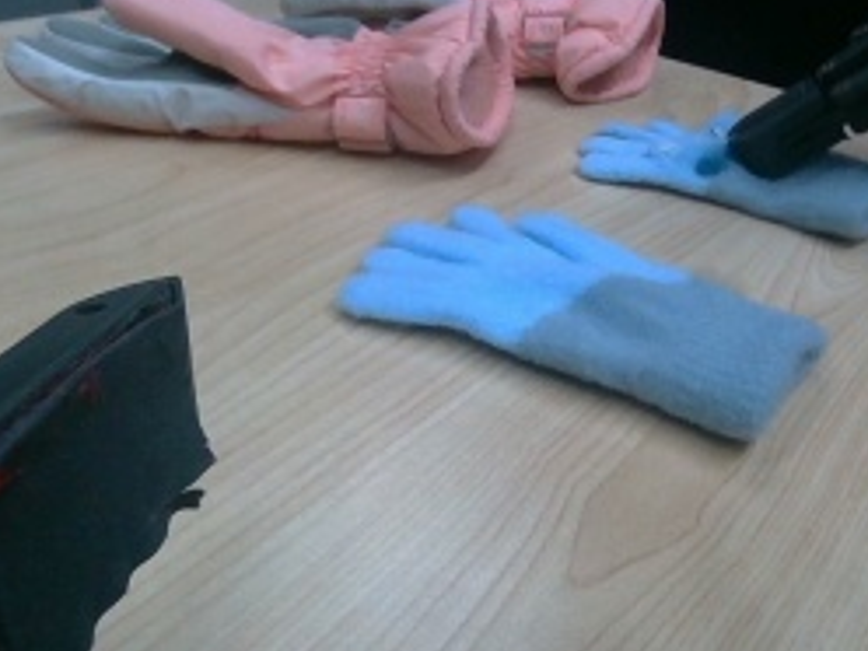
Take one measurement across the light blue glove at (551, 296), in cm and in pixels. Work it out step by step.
Physical span ~ 13.0 cm
Endpoints: (384, 242), (800, 378)
Apparent span = sqrt((800 - 384)**2 + (378 - 242)**2) = 438 px
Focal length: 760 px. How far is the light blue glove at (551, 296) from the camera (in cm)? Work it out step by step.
Distance = focal length * physical span / apparent span = 760 * 13.0 / 438 = 22.6 cm
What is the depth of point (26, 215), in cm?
26.2
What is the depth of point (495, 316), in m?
0.21
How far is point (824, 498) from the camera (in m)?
0.18
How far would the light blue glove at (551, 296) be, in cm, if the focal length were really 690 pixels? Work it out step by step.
Distance = focal length * physical span / apparent span = 690 * 13.0 / 438 = 20.5 cm
